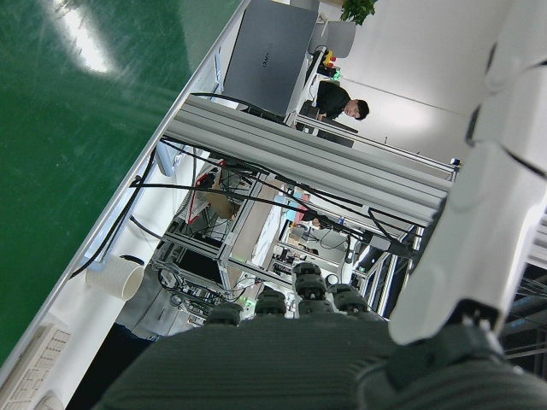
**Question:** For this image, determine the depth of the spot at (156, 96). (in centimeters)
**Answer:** Approx. 33.6 centimeters

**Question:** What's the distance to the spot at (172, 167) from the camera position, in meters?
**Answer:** Approx. 0.855 meters

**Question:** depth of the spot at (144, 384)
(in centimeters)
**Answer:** Approx. 8.7 centimeters

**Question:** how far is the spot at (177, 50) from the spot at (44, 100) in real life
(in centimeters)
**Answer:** Approx. 14.9 centimeters

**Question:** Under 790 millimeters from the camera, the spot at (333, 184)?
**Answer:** Yes

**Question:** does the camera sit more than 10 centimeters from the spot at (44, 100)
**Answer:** Yes

